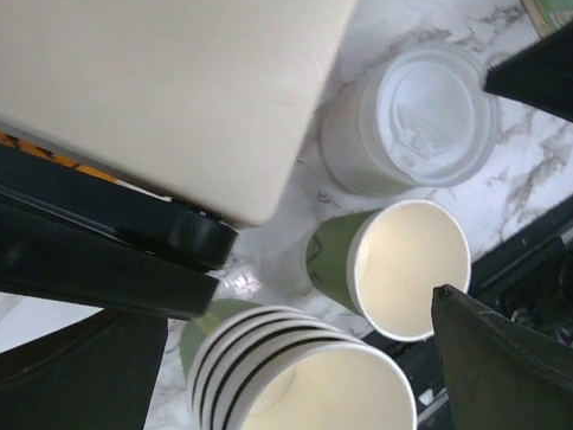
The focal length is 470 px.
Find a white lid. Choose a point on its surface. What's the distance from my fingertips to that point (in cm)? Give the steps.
Where the fingertips would meet: pixel (299, 296), depth ≈ 14.9 cm
White lid: pixel (436, 114), depth ≈ 31.0 cm
Ahead = object depth − fingertip depth = 31.0 − 14.9 = 16.1 cm
Right of the fingertips ≈ 8.5 cm
Down from the fingertips ≈ -10.1 cm
Total distance = √(ahead² + right² + down²) = √(16.1² + 8.5² + (-10.1)²) = 20.8 cm
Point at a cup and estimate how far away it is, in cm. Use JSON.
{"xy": [380, 262], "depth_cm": 33.4}
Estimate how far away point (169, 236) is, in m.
0.097
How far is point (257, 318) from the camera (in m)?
0.232
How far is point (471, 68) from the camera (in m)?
0.308
